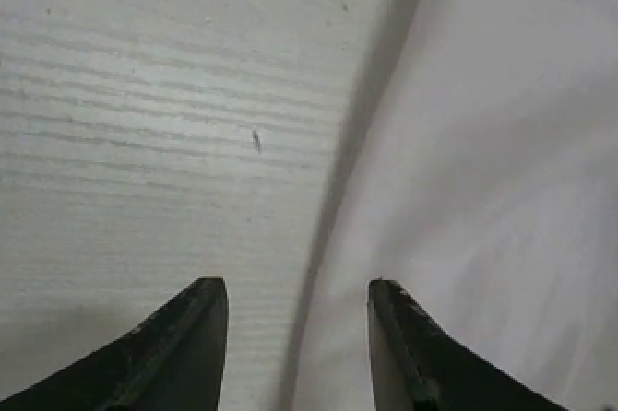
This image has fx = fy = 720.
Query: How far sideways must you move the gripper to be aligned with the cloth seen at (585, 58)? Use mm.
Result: Looks like 105 mm to the right.
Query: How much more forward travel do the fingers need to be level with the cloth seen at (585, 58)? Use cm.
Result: About 13.2 cm, forward only.
